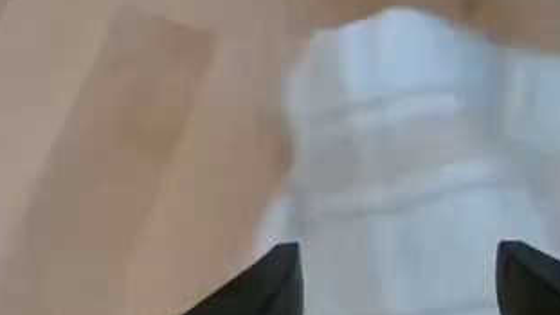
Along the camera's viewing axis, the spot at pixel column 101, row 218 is 0.251 metres out.
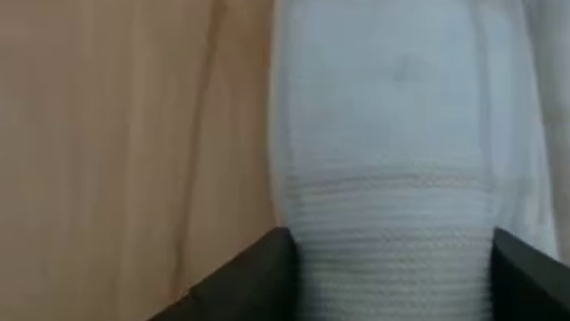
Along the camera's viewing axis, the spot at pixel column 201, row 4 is 0.144 metres out.
